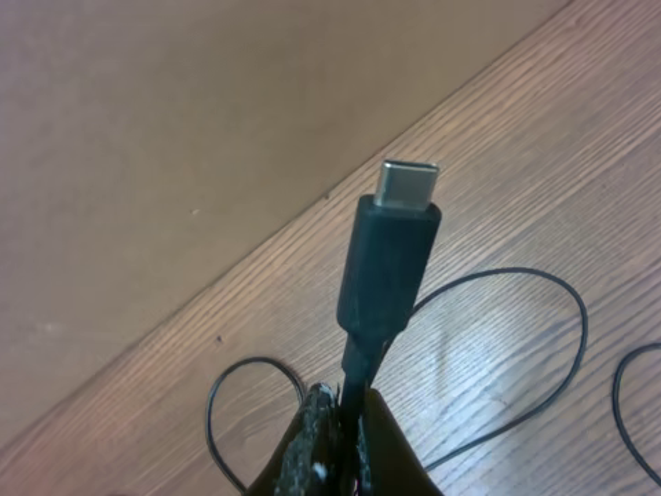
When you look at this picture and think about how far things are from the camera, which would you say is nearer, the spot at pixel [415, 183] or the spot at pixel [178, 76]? spot at pixel [415, 183]
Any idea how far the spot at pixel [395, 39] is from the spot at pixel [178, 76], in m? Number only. 0.192
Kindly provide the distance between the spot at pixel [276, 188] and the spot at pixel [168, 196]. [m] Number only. 0.110
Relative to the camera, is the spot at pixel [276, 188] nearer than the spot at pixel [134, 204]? no
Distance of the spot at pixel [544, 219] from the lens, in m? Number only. 0.419
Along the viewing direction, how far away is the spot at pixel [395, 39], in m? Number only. 0.393
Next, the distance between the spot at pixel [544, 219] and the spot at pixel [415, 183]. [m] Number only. 0.391
